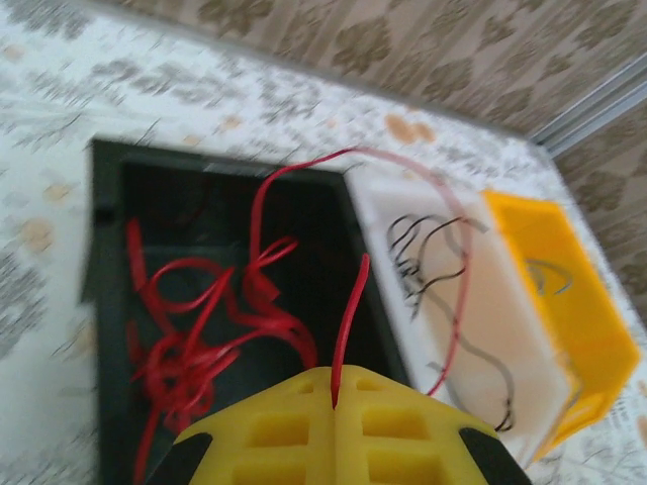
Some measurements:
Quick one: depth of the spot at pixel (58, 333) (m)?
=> Approximately 0.177 metres.
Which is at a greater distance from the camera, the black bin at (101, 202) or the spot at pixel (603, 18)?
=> The spot at pixel (603, 18).
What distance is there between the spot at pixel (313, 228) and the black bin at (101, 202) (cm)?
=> Approximately 10.6 centimetres.
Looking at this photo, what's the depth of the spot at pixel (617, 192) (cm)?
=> Approximately 60.0 centimetres.
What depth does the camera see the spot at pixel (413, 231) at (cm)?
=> Approximately 27.7 centimetres.
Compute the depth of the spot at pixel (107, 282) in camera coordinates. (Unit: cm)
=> Approximately 12.5 centimetres.
